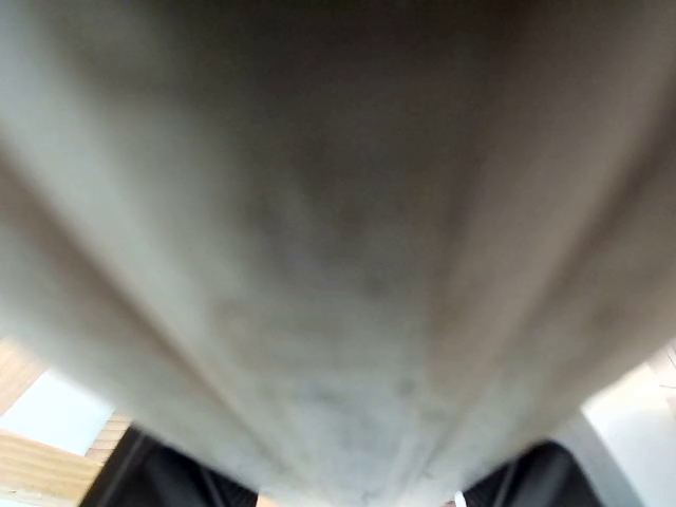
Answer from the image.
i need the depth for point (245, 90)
Roughly 6.0 cm from the viewpoint.
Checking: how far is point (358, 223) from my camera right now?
Estimated at 6.1 cm.
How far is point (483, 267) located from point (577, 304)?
2.8 cm or so.
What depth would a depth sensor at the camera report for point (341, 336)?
Around 6.9 cm.
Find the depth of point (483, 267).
Point (483, 267) sits about 6.6 cm away.
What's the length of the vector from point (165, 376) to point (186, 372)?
Looks like 0.5 cm.
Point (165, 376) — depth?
About 7.3 cm from the camera.
